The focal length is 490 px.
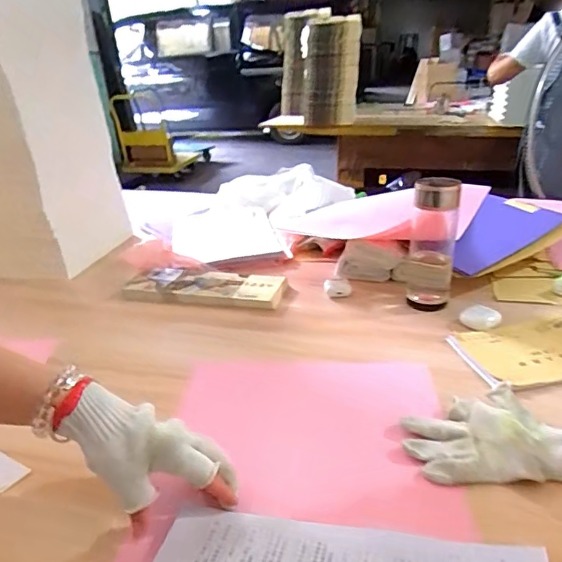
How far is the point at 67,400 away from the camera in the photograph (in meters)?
0.392

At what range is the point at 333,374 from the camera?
2.029 ft

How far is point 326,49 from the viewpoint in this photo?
8.290ft

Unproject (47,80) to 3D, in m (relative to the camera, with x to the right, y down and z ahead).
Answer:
(-0.488, -0.417, 1.132)

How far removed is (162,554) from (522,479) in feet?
1.052

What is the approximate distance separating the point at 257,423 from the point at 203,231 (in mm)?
774

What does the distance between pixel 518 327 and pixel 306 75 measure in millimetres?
2353

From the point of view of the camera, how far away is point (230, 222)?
1255mm

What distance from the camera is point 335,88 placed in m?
2.579

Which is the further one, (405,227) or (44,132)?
(44,132)

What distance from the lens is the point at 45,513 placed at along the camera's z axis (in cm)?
44.4

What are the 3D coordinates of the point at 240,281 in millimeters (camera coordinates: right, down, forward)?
(-68, 4, 860)

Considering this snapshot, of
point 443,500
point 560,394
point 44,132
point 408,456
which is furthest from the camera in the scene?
point 44,132

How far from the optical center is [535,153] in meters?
2.272

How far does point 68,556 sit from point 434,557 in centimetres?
29.9

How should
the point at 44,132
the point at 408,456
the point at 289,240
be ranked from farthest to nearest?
the point at 44,132
the point at 289,240
the point at 408,456

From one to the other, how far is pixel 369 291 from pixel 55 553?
1.952 ft

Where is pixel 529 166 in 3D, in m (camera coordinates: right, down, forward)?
(1.202, -0.551, 2.383)

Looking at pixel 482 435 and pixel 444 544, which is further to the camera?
pixel 482 435

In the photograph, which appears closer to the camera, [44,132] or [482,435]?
[482,435]

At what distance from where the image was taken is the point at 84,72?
115.3 cm

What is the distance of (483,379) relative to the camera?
1.908 feet

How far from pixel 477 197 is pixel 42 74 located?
955mm
